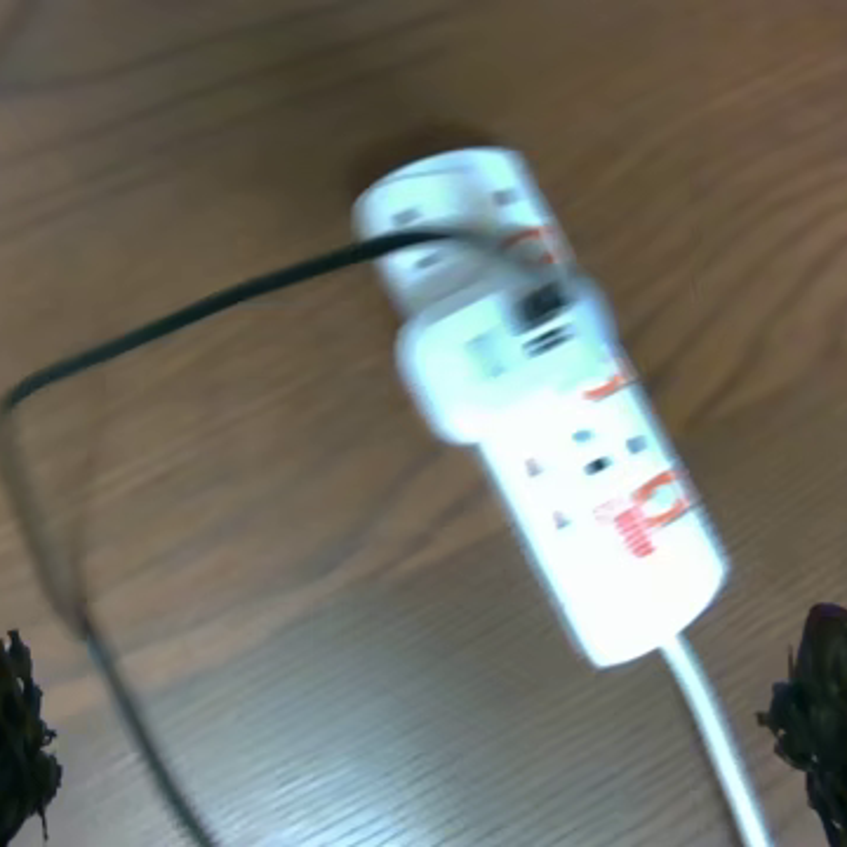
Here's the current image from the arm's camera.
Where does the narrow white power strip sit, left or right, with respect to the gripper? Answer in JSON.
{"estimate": "right"}

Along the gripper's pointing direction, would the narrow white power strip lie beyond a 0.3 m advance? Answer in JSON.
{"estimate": false}

